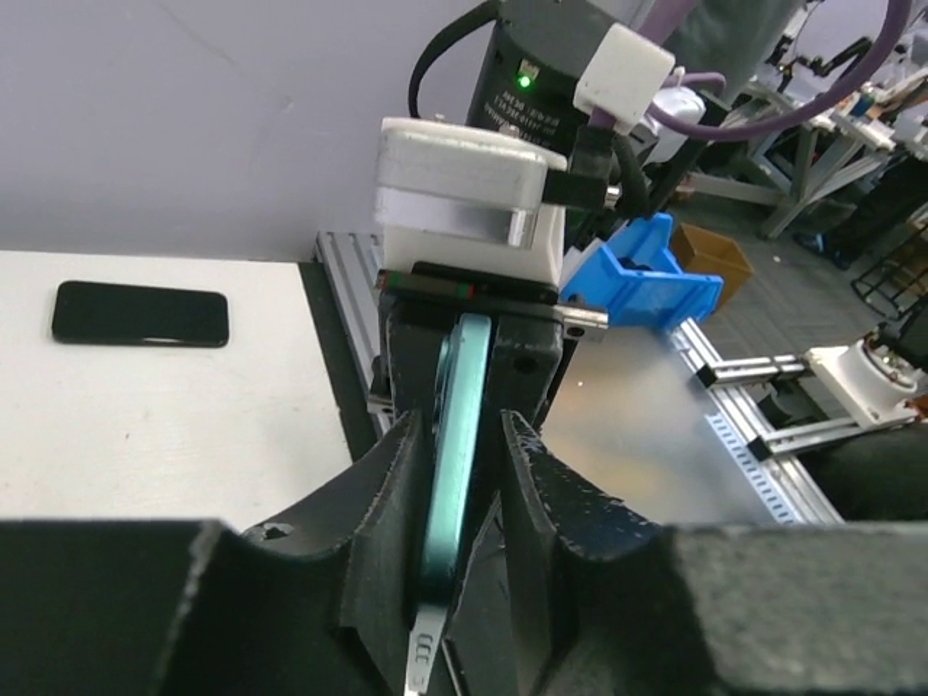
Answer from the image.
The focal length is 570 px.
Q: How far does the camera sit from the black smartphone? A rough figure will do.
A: The black smartphone sits about 518 mm away.
